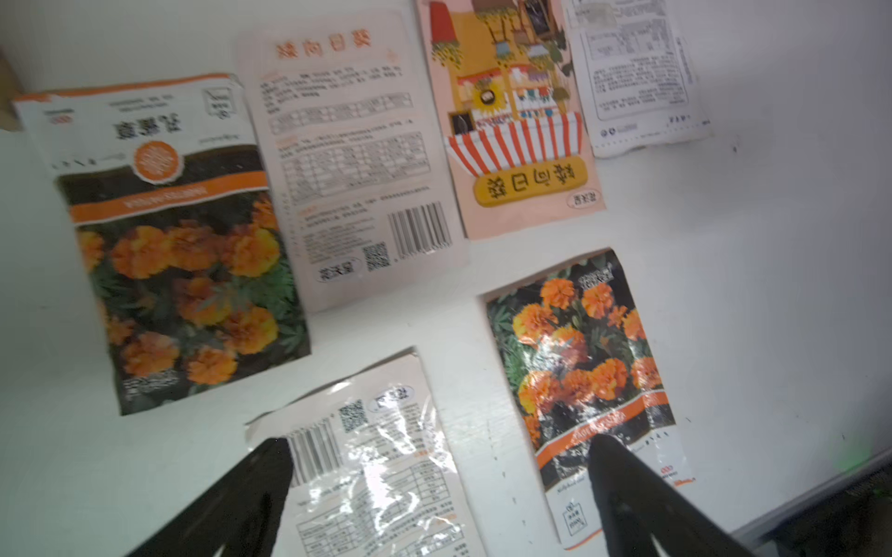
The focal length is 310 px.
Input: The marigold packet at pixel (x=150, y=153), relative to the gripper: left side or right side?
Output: left
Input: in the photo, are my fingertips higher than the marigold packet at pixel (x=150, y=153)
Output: no
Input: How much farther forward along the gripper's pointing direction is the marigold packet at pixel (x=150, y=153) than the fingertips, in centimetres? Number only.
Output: 13.5
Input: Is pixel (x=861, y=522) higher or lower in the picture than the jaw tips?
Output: lower
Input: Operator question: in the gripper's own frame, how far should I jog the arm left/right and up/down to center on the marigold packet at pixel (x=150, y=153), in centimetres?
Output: left: 17.4, then up: 6.4
